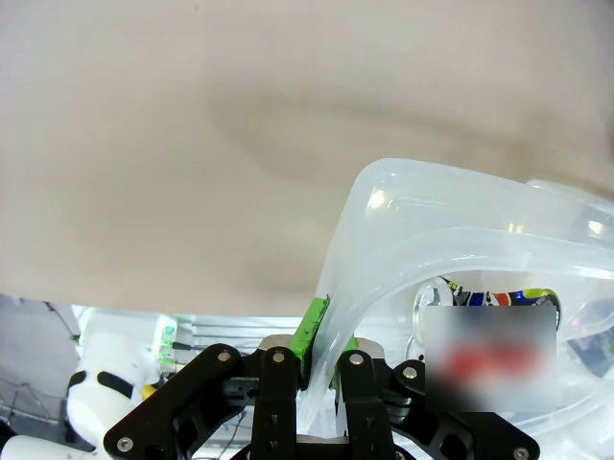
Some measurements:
Operator: What is the distance between the camera and the spot at pixel x=130, y=161 in millimetres? Roughly is fine. Say it as you would aloud.
Robot: two hundred eighty-five millimetres
Operator: How far is the spot at pixel x=545, y=136 located from the spot at pixel x=284, y=264 in millimetres? Roughly is fine. Say it as you would aloud.
Robot: three hundred seventy-five millimetres
Operator: For the spot at pixel x=284, y=264 and the spot at pixel x=215, y=132, which is farther from the camera?
Robot: the spot at pixel x=284, y=264
Operator: Depth reading at the spot at pixel x=82, y=182 in millimetres? Roughly is fine. Say it as you would aloud.
Robot: two hundred eighty millimetres
Operator: Going by depth from the camera, is the spot at pixel x=484, y=20 the nearer one relative to the spot at pixel x=545, y=136? True or false?
Robot: true
Operator: What is the depth value of the spot at pixel x=155, y=143 in millimetres? Roughly is fine. Say it as you would aloud.
Robot: two hundred eighty-three millimetres
